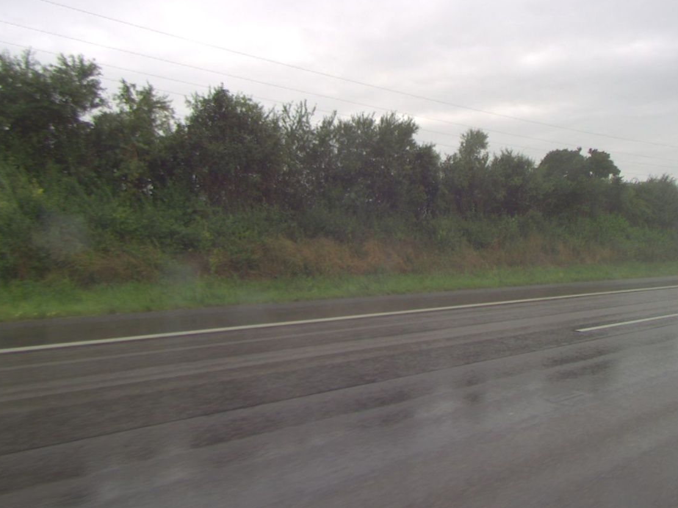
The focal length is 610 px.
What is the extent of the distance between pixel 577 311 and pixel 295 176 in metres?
14.2

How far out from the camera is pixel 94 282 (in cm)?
1583

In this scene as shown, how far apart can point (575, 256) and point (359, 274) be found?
14379 millimetres

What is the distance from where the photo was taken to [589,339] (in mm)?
8920

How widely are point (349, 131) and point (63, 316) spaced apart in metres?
16.9

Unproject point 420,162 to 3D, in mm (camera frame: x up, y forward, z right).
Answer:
(4181, 28520, 3860)

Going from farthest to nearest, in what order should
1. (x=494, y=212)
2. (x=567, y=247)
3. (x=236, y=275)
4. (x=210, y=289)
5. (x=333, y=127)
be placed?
(x=494, y=212) > (x=567, y=247) > (x=333, y=127) > (x=236, y=275) > (x=210, y=289)

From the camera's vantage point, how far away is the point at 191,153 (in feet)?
69.6

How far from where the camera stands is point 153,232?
1841 cm

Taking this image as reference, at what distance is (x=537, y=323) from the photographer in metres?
10.8

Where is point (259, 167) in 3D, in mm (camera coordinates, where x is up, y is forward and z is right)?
(3238, 23590, -3048)

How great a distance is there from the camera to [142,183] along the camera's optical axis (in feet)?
69.2

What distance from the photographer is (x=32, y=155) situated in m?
18.9

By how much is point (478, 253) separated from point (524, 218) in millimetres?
5343

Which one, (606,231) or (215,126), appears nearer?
(215,126)

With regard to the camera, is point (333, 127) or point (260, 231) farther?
point (333, 127)

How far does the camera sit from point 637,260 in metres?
32.8

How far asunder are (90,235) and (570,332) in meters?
12.9

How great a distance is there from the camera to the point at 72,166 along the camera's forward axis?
59.7 ft

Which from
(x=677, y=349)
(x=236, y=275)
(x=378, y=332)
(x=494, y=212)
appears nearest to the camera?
(x=677, y=349)

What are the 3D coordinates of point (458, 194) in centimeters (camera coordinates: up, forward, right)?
(288, 3040, 606)

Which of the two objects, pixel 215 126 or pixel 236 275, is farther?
pixel 215 126

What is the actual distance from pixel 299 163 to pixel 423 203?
7001 millimetres
